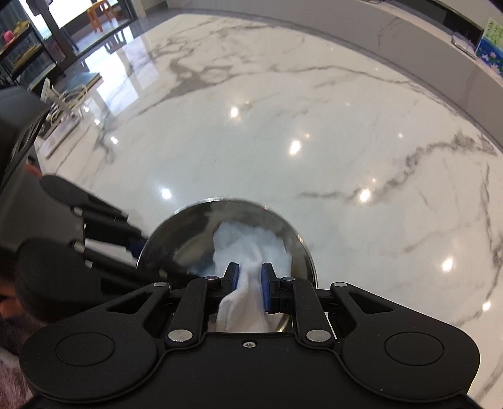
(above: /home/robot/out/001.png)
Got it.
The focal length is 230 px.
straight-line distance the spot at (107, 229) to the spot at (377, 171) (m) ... 0.282
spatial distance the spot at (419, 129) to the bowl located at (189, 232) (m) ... 0.345
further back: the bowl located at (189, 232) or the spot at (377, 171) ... spot at (377, 171)
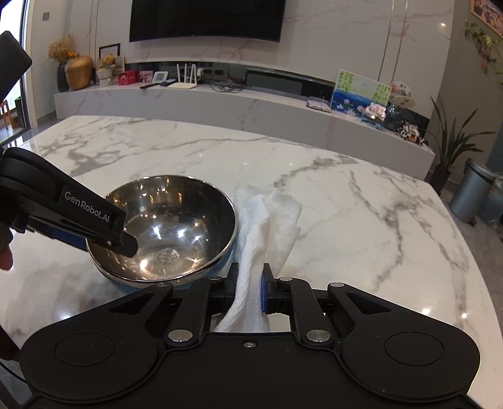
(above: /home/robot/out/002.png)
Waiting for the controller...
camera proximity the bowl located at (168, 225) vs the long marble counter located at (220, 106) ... bowl
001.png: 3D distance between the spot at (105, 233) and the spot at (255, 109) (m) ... 0.248
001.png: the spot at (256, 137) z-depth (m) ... 0.283
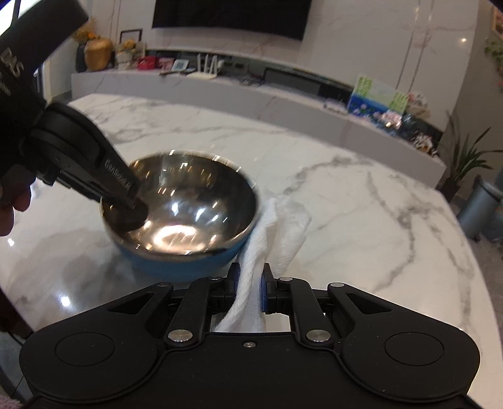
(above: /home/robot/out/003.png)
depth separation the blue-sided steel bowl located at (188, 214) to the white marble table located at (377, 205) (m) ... 0.155
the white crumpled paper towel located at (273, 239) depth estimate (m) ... 0.150
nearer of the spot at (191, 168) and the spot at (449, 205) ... spot at (191, 168)
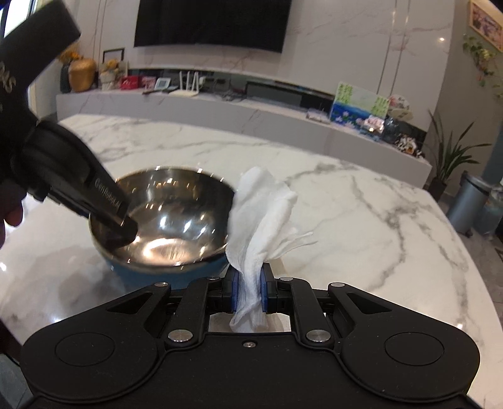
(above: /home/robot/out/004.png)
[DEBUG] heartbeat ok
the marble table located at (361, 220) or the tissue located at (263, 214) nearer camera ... tissue
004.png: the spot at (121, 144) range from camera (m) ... 0.438
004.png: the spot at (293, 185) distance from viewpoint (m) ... 0.393
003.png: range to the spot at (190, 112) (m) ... 0.538
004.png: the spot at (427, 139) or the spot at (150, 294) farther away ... spot at (427, 139)
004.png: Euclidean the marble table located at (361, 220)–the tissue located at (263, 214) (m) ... 0.253
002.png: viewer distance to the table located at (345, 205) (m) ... 0.361
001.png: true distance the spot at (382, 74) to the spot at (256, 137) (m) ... 0.282
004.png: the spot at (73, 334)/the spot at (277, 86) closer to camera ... spot at (73, 334)
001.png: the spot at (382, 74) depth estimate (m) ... 0.323
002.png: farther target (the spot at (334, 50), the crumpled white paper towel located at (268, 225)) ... spot at (334, 50)
